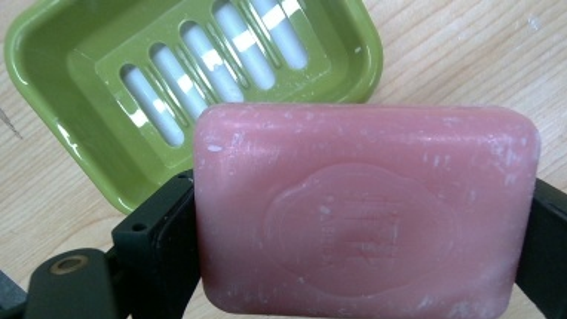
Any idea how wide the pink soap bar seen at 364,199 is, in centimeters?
5.0 cm
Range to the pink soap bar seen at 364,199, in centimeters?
6.9 cm
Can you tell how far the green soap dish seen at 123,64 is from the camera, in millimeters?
139 mm
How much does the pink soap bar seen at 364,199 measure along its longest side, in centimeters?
7.5 cm
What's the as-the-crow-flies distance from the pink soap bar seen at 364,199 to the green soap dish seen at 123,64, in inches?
5.1 in
